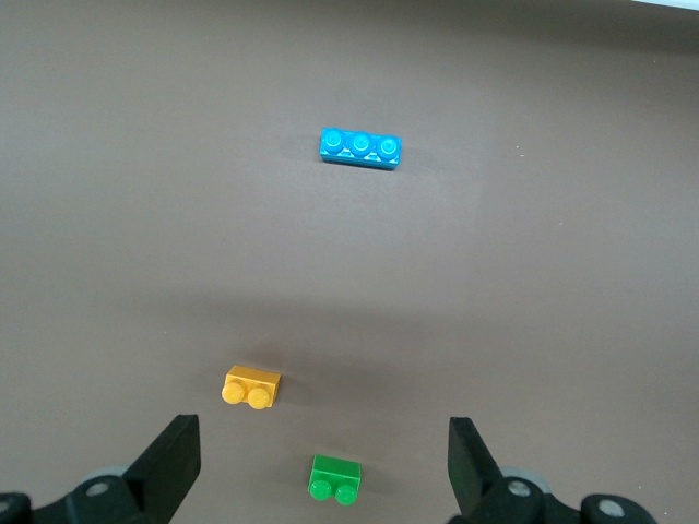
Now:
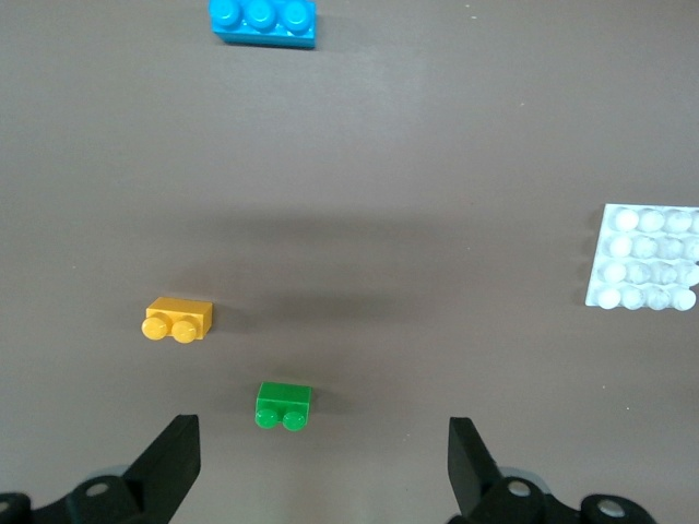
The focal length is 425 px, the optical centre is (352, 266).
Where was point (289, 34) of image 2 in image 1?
[379, 159]
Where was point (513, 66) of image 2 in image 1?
[553, 194]
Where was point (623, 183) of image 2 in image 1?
[647, 295]
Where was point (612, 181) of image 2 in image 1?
[637, 292]
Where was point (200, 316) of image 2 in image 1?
[272, 385]
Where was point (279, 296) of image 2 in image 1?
[341, 373]
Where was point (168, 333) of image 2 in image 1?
[244, 399]
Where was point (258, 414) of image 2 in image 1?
[313, 485]
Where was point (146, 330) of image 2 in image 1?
[226, 394]
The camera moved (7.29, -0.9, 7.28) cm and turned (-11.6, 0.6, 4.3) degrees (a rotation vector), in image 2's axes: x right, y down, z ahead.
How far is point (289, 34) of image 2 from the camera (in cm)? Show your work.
Same point in image 1: (379, 159)
Lens distortion: small
With the camera's turn undone = (379, 159) rotated by (11.6, -0.6, -4.3) degrees = (364, 60)
Shift in x = 364 - 289 = 75 px
Pixels from centre = 364 - 352 = 12 px
Depth = (focal length * move right - pixels from centre * move ahead) / shift = (425 * 7.29 - 12 * 7.28) / 75 = (3098.25 - 87.36) / 75 = 3010.89 / 75 = 40.1 cm
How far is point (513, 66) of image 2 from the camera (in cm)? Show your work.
Same point in image 1: (553, 194)
Lens distortion: small
With the camera's turn undone = (553, 194) rotated by (11.6, -0.6, -4.3) degrees = (550, 86)
Shift in x = 550 - 513 = 37 px
Pixels from centre = 550 - 352 = 198 px
Depth = (focal length * move right - pixels from centre * move ahead) / shift = (425 * 7.29 - 198 * 7.28) / 37 = (3098.25 - 1441.44) / 37 = 1656.81 / 37 = 44.8 cm
